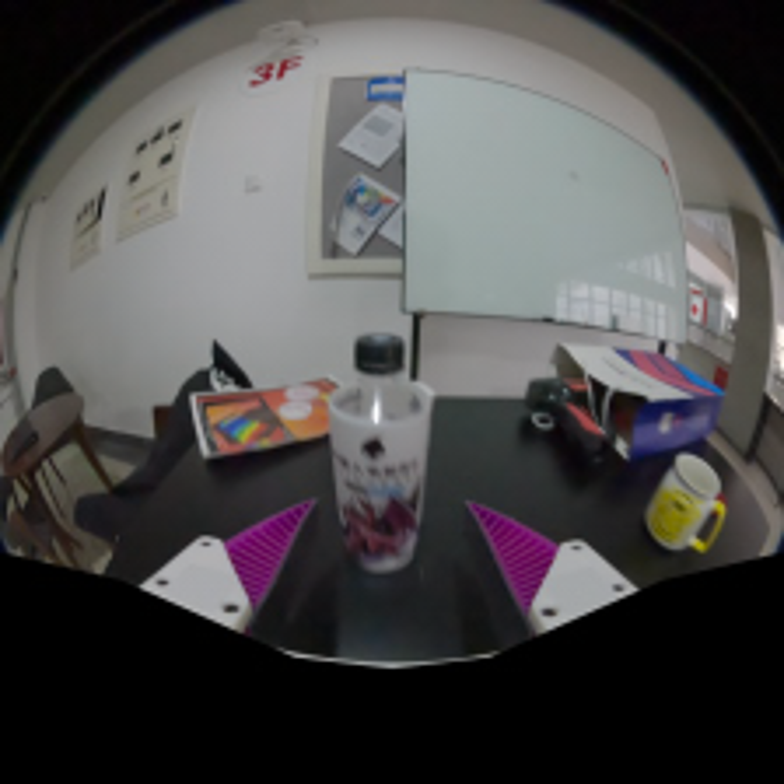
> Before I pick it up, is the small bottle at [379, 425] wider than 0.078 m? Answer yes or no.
No
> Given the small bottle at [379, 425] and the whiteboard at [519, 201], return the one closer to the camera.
The small bottle
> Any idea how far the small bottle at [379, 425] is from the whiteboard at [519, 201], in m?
0.850 m
